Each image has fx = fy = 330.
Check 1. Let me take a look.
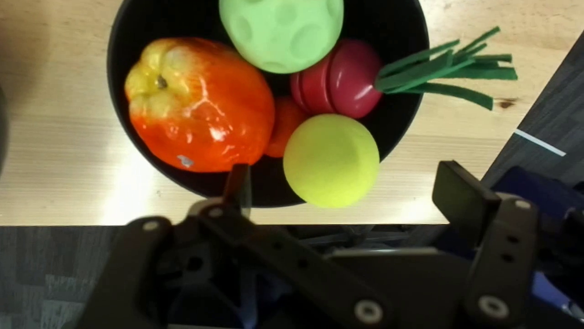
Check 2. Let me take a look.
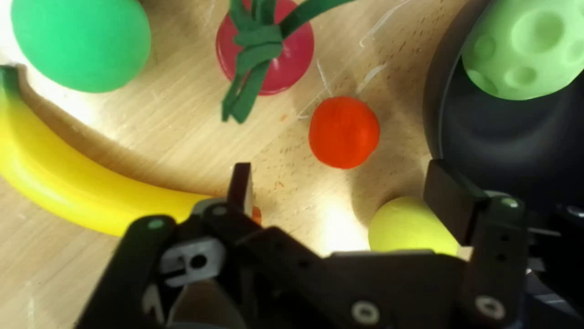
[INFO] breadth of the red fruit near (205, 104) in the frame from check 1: 0.076 m
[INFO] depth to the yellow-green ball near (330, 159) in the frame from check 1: 0.193 m
